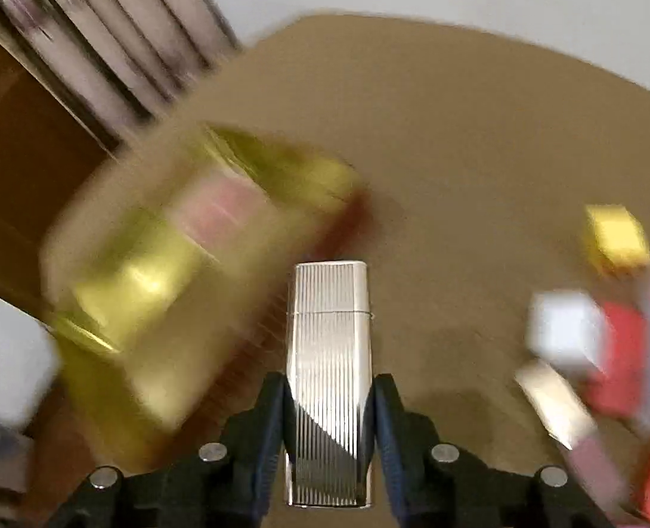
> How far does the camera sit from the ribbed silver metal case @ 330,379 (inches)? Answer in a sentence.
The estimated depth of the ribbed silver metal case @ 330,379 from the camera is 4.1 in.
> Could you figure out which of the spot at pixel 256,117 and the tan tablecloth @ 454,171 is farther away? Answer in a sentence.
Ranking the spot at pixel 256,117 and the tan tablecloth @ 454,171 by depth, the farther comes out as the spot at pixel 256,117.
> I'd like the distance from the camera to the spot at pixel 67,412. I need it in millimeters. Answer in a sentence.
The z-distance from the camera to the spot at pixel 67,412 is 1006 mm.
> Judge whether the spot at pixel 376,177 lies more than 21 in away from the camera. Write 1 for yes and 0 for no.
0
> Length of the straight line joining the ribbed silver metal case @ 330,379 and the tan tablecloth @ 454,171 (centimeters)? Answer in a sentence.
The distance of the ribbed silver metal case @ 330,379 from the tan tablecloth @ 454,171 is about 18.3 cm.
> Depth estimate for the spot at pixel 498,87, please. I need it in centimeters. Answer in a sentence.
Looking through the camera, the spot at pixel 498,87 is about 25.6 cm away.
